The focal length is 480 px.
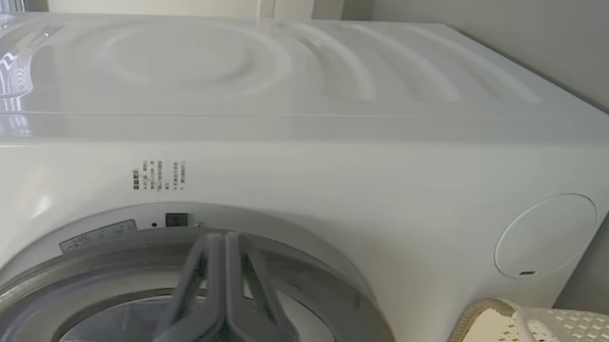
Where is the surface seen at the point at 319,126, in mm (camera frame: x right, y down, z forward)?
(12, -38, 422)

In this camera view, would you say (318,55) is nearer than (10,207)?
No

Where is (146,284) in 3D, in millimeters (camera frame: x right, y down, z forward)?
(-132, 97, 389)

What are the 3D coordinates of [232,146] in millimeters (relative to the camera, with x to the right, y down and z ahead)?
(-58, -20, 385)

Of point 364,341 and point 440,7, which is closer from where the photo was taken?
point 364,341

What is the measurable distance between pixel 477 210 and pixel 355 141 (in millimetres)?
142

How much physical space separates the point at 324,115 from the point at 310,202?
0.080m

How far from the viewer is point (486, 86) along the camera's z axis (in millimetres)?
549

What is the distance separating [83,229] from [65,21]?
0.364m

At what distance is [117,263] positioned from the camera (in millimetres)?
359

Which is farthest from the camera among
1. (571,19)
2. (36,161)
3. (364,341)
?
(571,19)

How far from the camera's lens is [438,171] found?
1.438ft

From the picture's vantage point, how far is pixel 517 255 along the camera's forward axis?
517mm

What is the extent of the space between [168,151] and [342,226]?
0.175m

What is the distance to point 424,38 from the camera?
69.8 centimetres

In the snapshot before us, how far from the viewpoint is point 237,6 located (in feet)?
3.758

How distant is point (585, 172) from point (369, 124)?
0.201 m

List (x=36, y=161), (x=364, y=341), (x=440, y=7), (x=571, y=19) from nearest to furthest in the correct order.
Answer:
(x=36, y=161) < (x=364, y=341) < (x=571, y=19) < (x=440, y=7)

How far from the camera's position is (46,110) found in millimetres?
389

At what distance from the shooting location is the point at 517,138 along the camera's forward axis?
0.447m

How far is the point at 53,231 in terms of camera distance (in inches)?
15.59

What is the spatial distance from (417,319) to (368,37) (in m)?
0.365

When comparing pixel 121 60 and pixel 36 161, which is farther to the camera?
pixel 121 60
